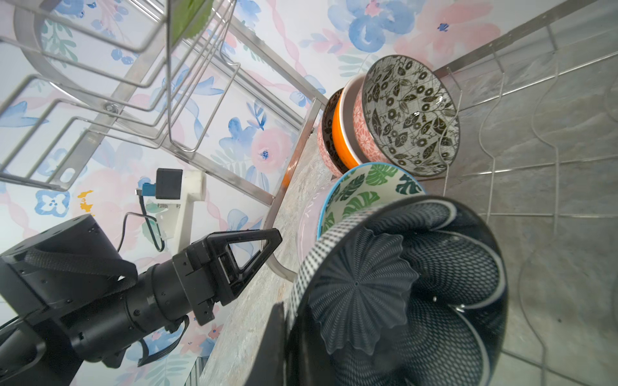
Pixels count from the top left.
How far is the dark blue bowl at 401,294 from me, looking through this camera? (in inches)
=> 5 in
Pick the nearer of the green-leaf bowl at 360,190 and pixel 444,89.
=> The green-leaf bowl at 360,190
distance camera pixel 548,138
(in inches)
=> 8 in
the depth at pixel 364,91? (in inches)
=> 8 in
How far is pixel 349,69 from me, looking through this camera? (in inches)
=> 17 in
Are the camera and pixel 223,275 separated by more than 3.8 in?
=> Yes
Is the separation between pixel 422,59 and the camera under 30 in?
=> Yes
